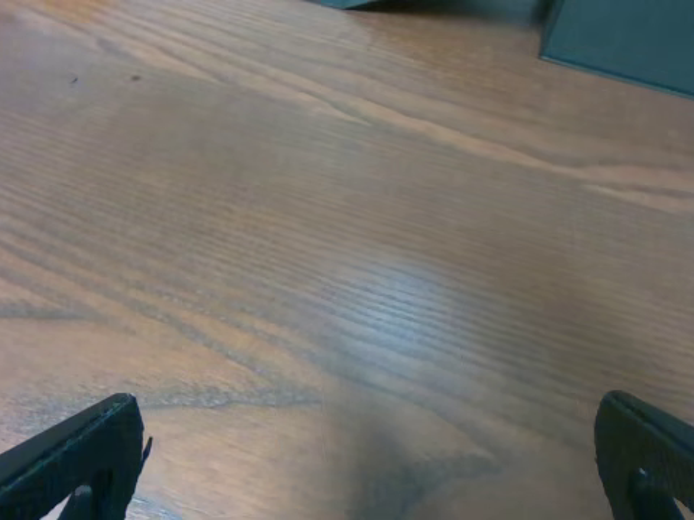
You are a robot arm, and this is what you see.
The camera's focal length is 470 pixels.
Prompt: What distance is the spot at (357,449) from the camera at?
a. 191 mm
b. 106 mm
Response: a

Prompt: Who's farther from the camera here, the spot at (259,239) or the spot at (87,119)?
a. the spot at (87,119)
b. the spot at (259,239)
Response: a

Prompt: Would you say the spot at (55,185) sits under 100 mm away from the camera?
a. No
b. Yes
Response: a

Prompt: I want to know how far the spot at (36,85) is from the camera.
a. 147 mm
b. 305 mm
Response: b

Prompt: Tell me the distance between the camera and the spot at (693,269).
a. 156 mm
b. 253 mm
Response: b

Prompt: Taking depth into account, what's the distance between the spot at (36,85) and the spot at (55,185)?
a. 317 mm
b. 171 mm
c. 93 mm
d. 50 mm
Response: c

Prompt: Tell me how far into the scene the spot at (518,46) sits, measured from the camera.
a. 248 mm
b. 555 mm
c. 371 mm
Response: c

